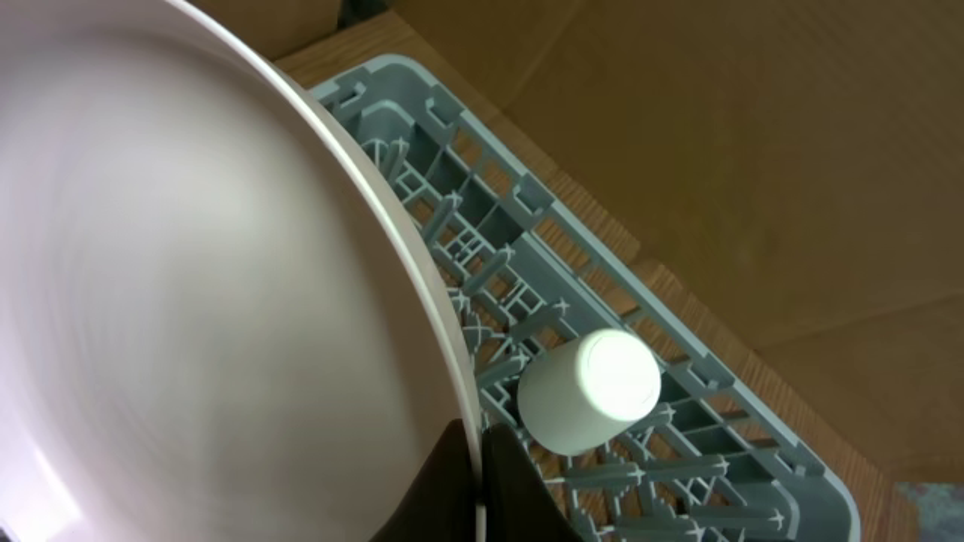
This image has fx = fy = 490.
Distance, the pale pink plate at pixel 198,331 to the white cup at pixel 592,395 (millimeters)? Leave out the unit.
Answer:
222
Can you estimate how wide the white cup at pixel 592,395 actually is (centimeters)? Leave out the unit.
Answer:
6.5
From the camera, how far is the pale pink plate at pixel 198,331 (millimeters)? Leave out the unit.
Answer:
125
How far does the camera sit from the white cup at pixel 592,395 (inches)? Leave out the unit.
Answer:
11.3
